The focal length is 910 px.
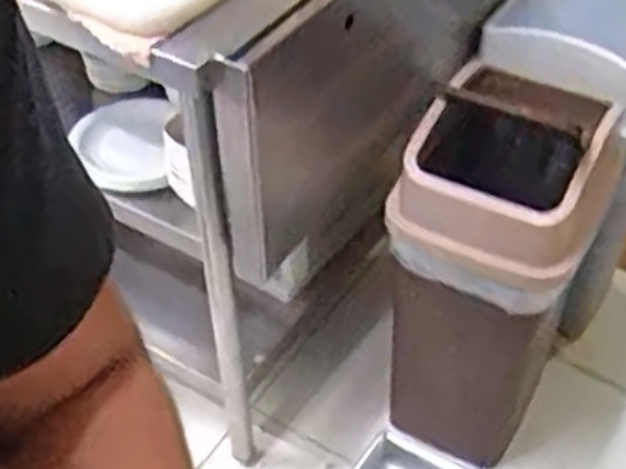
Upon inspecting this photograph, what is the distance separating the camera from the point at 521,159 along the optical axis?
1143 millimetres

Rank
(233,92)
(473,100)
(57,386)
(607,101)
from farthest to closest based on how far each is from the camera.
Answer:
(607,101) → (473,100) → (233,92) → (57,386)

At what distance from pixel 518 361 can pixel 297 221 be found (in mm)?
421

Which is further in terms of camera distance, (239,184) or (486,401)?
(486,401)

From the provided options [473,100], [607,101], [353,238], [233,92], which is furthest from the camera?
[353,238]

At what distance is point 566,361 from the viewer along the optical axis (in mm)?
1694

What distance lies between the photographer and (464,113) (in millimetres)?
1164

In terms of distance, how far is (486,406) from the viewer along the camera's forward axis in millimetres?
1392

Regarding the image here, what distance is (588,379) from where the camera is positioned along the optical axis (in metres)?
1.68

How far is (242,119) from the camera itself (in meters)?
0.99

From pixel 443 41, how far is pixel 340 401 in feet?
2.04

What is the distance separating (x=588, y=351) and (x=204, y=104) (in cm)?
98.7

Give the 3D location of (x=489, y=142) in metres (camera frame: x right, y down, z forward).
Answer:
(0.228, -0.119, 1.163)

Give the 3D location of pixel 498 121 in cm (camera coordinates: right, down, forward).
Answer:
(23.1, -14.1, 112.6)

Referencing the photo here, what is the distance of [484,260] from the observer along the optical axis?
1180 mm

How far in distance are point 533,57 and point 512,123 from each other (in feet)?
0.88

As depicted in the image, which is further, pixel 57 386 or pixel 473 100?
pixel 473 100

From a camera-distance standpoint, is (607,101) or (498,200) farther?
(607,101)

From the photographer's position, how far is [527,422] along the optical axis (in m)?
1.82

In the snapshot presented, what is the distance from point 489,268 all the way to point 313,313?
0.41m

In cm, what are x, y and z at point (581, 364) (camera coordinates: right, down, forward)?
(49.6, 24.1, 165.8)

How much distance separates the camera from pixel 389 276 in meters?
1.44

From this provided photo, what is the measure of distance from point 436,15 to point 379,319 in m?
0.51
